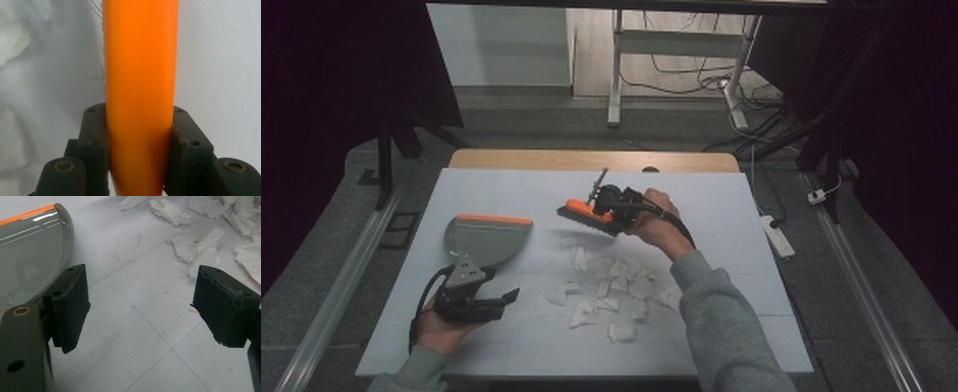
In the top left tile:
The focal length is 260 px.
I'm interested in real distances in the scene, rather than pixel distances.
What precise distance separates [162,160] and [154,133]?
0.43 inches

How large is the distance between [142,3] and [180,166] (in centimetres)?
4.9

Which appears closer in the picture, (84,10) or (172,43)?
(172,43)

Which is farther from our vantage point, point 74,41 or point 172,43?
point 74,41

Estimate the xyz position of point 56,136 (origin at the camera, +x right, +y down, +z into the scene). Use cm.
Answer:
(-4.7, 2.5, 16.0)

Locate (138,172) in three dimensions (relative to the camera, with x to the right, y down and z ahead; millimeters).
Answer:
(3, 25, 87)

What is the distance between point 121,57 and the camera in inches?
3.12

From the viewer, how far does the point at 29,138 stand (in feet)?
0.507

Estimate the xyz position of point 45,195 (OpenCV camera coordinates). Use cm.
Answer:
(-2.0, 2.2, 5.7)

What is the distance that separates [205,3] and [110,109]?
6.01 inches

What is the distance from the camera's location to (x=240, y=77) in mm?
210

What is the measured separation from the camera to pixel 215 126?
0.657 ft

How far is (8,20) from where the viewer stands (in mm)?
155

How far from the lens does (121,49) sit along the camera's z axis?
0.258 feet

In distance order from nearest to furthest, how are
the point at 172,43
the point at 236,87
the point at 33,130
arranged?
the point at 172,43 < the point at 33,130 < the point at 236,87

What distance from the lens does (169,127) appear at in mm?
88

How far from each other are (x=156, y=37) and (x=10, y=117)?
11.3 centimetres

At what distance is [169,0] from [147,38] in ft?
0.041

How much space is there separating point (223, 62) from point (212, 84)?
1.9cm

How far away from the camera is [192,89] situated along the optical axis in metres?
0.195

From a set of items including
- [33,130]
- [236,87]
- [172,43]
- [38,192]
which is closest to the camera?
[38,192]

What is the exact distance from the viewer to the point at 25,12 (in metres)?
0.159
